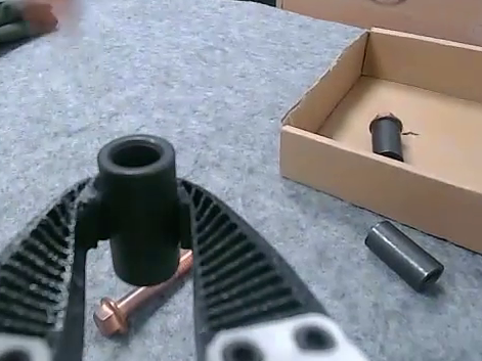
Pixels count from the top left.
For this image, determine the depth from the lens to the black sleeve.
119 mm.

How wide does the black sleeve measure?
18 mm.

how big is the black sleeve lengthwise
42 mm.

